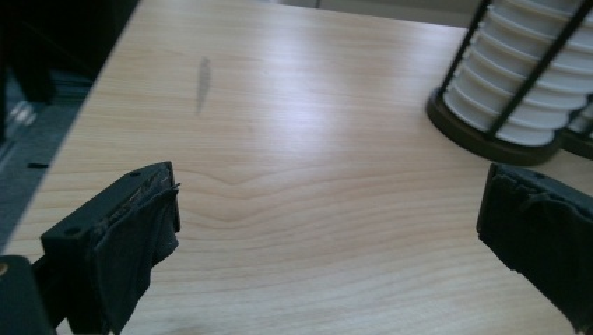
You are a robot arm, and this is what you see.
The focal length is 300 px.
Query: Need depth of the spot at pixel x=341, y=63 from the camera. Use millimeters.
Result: 319 millimeters.
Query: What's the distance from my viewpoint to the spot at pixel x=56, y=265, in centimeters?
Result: 5.7 centimeters.
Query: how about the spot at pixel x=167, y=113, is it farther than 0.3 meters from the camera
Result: No.
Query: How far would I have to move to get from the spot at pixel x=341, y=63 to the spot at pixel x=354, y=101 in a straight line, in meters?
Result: 0.077 meters.
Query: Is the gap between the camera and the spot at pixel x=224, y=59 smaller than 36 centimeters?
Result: Yes.
